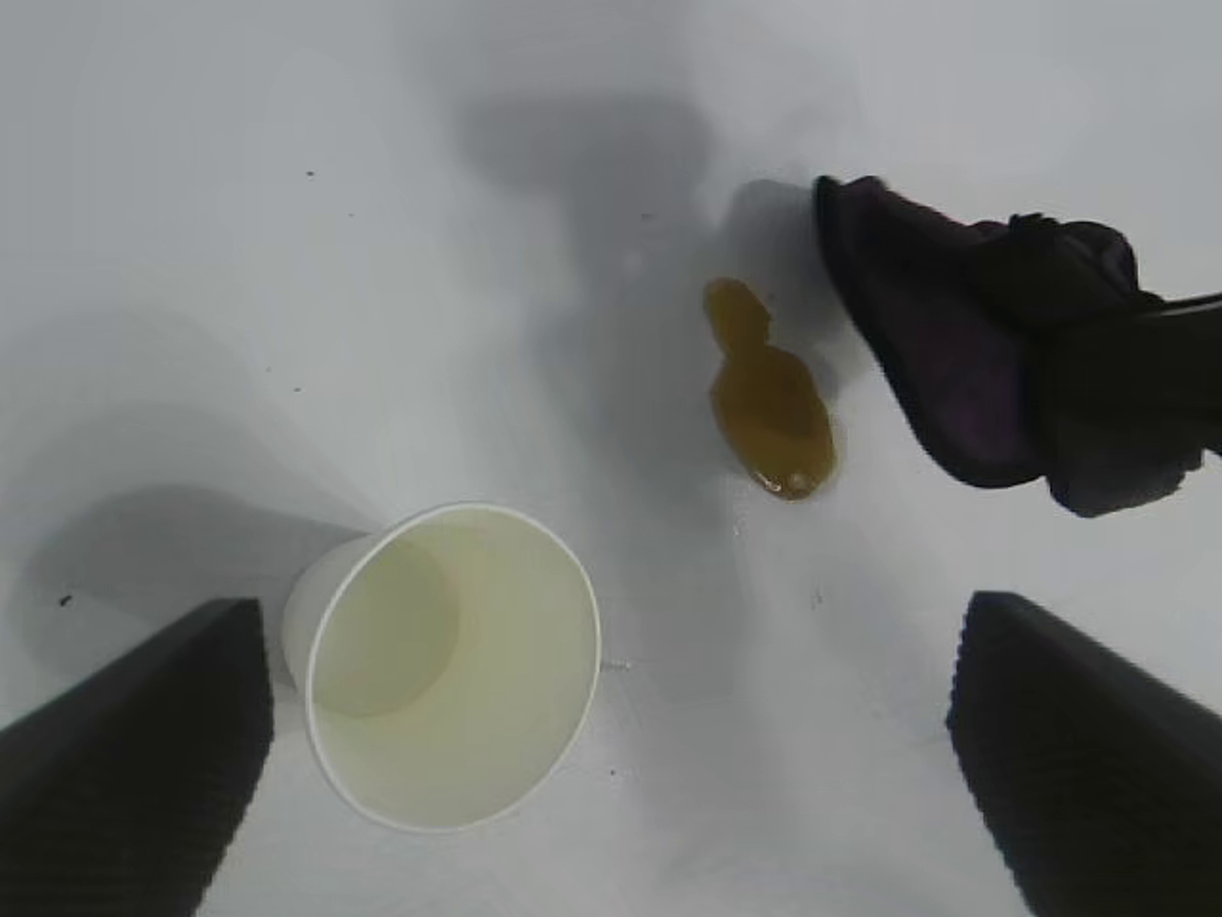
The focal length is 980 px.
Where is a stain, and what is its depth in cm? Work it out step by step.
Pixel: (770, 409)
Opposite edges: (707, 285), (811, 494)
Span in pixels = sqrt((811 - 707)**2 + (494 - 285)**2) = 233 px
Actual span ~ 8.9 cm
Distance from the camera = focal length * actual span / span in pixels = 980 * 8.9 / 233 = 37.4 cm
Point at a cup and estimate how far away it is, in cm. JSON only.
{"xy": [443, 686], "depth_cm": 29.8}
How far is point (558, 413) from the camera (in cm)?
32.9
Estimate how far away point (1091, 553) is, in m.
0.459
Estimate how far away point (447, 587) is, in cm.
30.6
